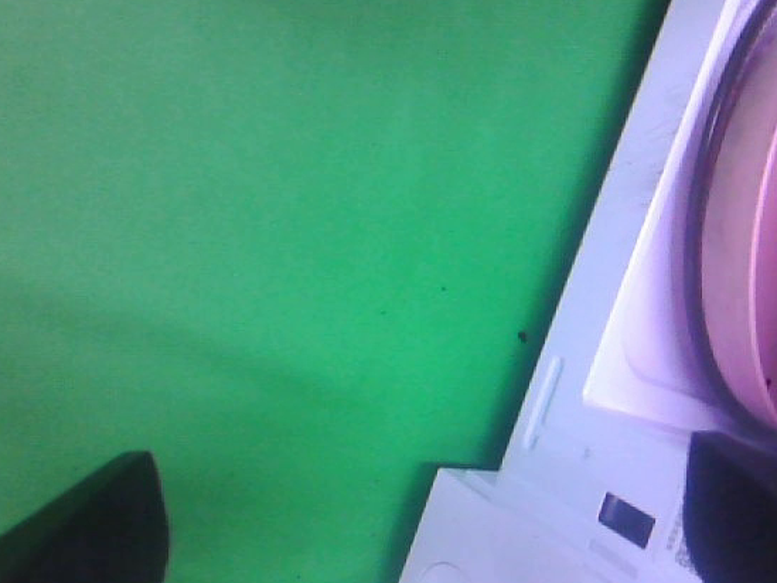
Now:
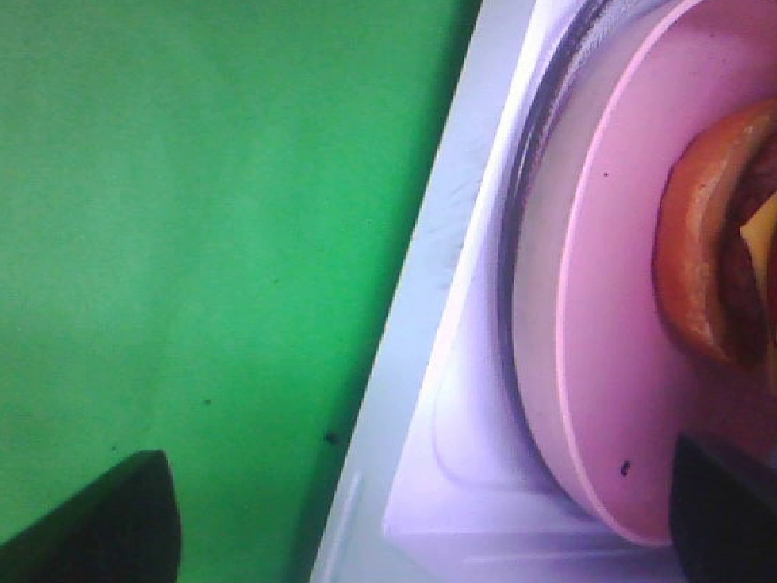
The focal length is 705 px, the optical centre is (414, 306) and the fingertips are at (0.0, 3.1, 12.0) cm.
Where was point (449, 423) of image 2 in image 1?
[636, 326]
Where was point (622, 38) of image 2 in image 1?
out of view
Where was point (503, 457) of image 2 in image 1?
[673, 365]
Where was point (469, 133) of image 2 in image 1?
[670, 80]
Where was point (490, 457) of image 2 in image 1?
[664, 364]
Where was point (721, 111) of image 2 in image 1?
out of view
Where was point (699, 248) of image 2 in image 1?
out of view
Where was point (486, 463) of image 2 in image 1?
[660, 367]
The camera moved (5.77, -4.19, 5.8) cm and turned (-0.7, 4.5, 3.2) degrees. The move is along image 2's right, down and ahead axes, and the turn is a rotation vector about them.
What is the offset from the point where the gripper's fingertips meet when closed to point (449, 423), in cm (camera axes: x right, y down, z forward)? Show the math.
In image 1: (636, 326)
Lens distortion: small
Corrected for the turn = (636, 326) rotated by (0.7, -4.5, -3.2) degrees = (577, 306)
Parallax in x = 577 - 449 = 128 px
Pixels from centre = 577 - 414 = 163 px
Depth = (focal length * move right - pixels from centre * move ahead) / parallax = (705 * 5.77 - 163 * 5.8) / 128 = (4067.85 - 945.4) / 128 = 3122.45 / 128 = 24.4 cm
Right of the camera = (x - centre x) * depth / focal length = (449 - 414) * 24.4 / 705 = 1.2 cm
Down from the camera = (y - centre y) * depth / focal length = (423 - 306) * 24.4 / 705 = 4.0 cm
Offset = (right, down, depth) - fingertips = (1.2, 4.0, 24.4) - (0.0, 3.1, 12.0) = (1.2, 0.9, 12.4) cm
Between the fingers? no
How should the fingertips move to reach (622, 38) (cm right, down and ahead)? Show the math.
In image 1: out of view, so can't triangulate
Estimated depth ≈ 23.7 cm
Right of the camera = (x - centre x) * depth / focal length = (622 - 414) * 23.7 / 705 = 7.0 cm
Down from the camera = (y - centre y) * depth / focal length = (38 - 306) * 23.7 / 705 = -9.0 cm
Offset = (right, down, depth) - fingertips = (7.0, -9.0, 23.7) - (0.0, 3.1, 12.0) = (7.0, -12.1, 11.7) cm
Between the fingers? no
